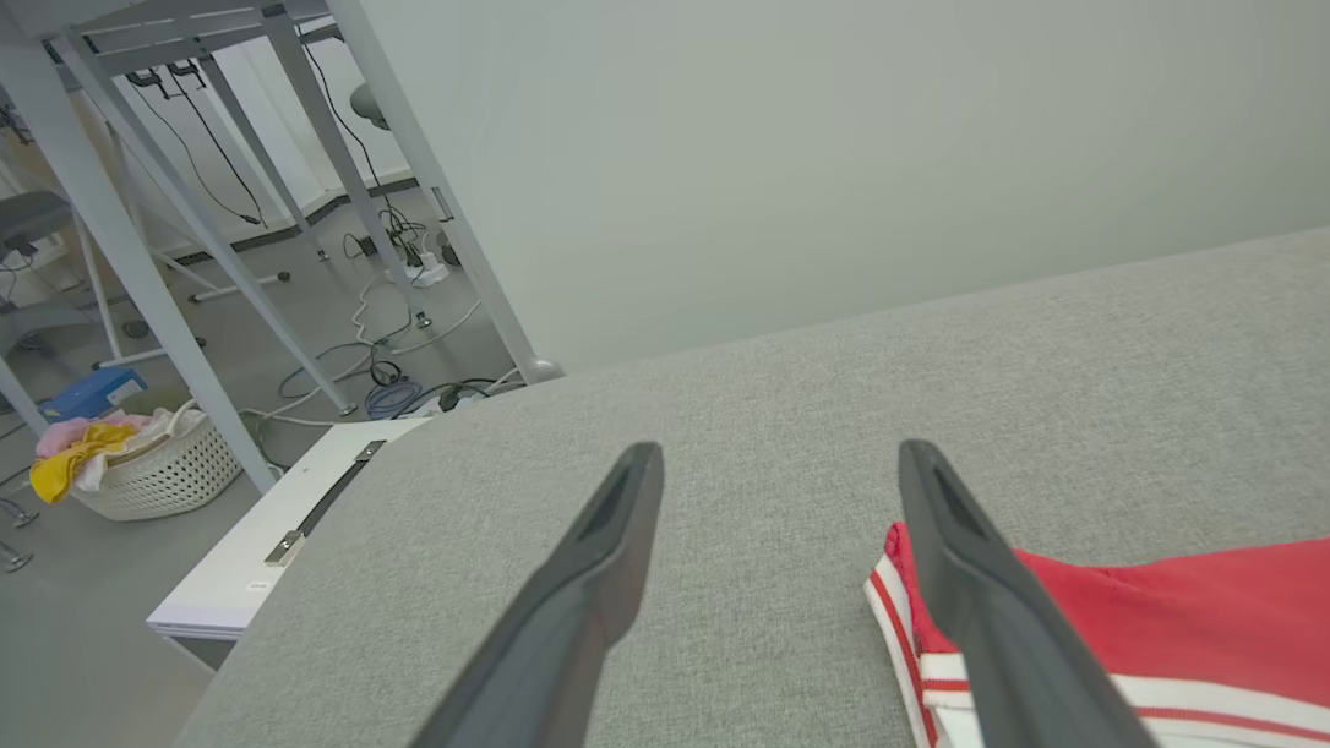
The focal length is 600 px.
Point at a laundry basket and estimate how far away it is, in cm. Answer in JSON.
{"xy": [170, 479], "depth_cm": 103.2}
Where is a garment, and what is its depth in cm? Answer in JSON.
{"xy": [1319, 662], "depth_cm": 17.2}
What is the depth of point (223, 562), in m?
0.68
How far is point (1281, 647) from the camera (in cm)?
17.8
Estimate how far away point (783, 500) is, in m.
0.29
